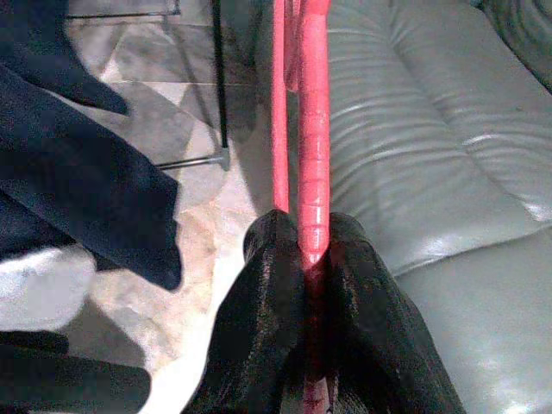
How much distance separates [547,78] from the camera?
681 mm

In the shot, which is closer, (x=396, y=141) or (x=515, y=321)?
(x=515, y=321)

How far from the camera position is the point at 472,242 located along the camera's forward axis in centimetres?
40.2

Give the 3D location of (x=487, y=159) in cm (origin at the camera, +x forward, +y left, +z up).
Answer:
(50.9, -31.2, 6.5)

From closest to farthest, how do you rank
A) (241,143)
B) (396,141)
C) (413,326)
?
(413,326) < (396,141) < (241,143)

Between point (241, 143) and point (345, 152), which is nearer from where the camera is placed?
point (345, 152)

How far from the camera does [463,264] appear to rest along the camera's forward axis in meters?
0.394

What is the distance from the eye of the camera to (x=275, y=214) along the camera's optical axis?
0.087 metres

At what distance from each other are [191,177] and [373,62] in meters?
0.512

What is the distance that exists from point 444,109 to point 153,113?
761 mm

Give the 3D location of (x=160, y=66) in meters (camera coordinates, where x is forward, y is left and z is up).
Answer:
(1.092, 0.358, 0.429)

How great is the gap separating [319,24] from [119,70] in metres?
1.150

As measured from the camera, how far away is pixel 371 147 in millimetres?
482

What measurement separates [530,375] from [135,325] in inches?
25.34

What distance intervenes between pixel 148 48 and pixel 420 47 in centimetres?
86.4

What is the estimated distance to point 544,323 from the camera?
357 mm

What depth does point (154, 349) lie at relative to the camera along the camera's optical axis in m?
0.681

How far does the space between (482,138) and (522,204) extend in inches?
5.19

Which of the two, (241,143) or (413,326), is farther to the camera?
(241,143)

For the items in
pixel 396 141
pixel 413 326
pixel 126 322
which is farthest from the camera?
pixel 126 322

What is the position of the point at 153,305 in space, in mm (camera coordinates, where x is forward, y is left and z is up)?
(721, 252, -211)

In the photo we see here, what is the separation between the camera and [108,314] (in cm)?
70.2

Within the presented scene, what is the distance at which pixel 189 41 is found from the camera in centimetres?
117.8
